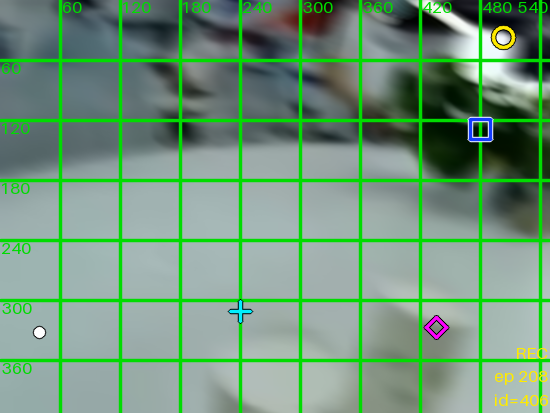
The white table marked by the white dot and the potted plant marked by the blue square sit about 688 millimetres from each other.
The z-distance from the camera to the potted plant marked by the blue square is 583 millimetres.
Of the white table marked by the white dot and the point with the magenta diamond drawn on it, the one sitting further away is the white table marked by the white dot.
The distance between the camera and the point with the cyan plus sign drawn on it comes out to 306 millimetres.
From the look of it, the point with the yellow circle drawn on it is 4286 millimetres from the camera.
